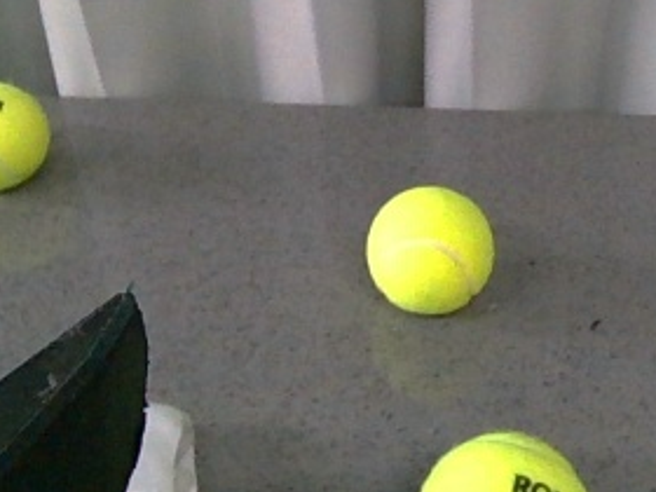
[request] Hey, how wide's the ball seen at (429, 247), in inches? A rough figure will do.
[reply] About 3in
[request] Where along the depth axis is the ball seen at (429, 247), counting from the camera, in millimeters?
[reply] About 480mm
